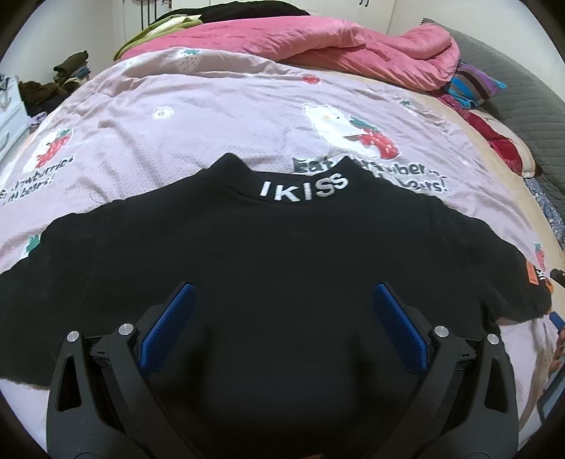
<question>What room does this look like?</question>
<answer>It looks like a bedroom.</answer>
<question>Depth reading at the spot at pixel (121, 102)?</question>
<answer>around 273 mm</answer>
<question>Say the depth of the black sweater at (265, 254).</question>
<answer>around 161 mm</answer>
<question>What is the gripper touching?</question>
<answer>The gripper seems to be touching or holding the black garment spread out on the bed, though its contact isn't clear.</answer>
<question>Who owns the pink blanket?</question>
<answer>I can't tell who owns it from the photo.</answer>
